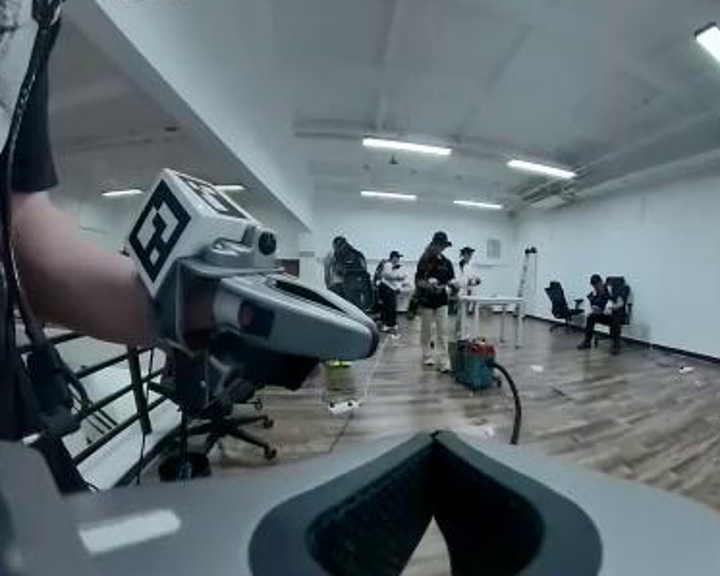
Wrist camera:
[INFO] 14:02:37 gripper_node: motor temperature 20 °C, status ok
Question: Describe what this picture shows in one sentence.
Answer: A gripper's view of a large white room with a wood-look floor, where several people stand or sit in the background and another gripper device is held up close on the left.

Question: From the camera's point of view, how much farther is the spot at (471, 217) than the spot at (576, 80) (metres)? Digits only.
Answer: 3.59

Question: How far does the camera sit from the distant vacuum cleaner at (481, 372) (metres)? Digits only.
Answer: 2.44

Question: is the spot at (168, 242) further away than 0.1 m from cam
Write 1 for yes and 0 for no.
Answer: 1

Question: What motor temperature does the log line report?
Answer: 20 °C

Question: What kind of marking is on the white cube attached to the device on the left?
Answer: Black and white square marker patterns

